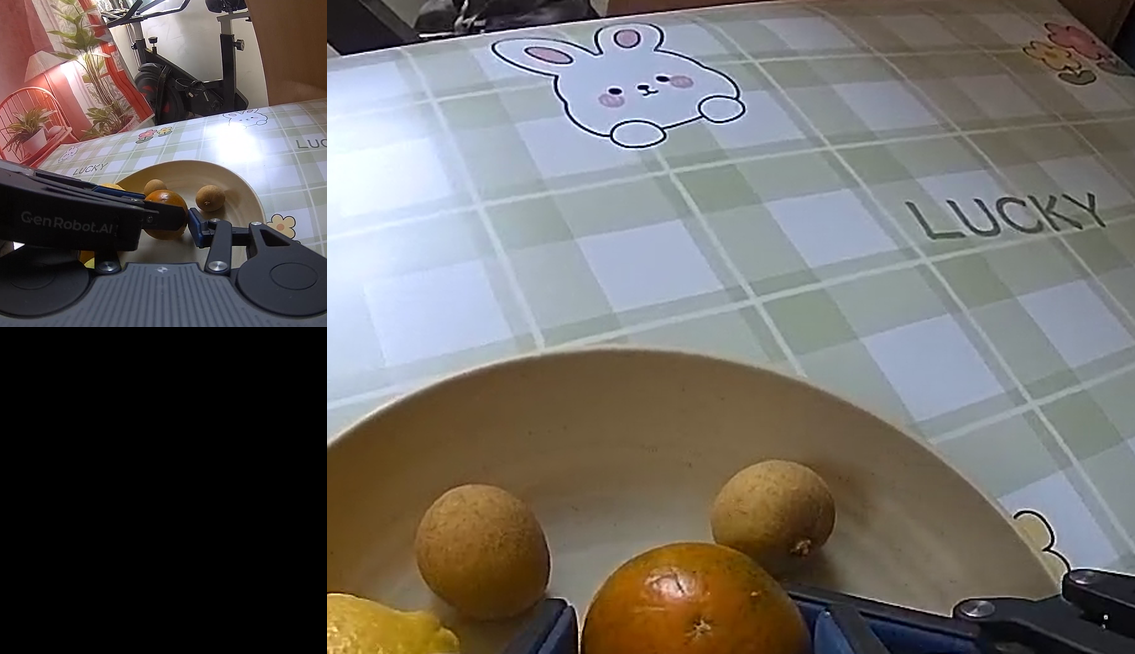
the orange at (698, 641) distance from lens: 14.2 centimeters.
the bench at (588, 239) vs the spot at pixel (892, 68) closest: The bench at (588, 239).
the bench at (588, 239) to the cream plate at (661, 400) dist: 8.1 centimeters.
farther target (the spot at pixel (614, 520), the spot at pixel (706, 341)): The spot at pixel (706, 341).
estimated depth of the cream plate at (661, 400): 21.2 centimeters.
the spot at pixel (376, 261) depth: 25.2 centimeters.
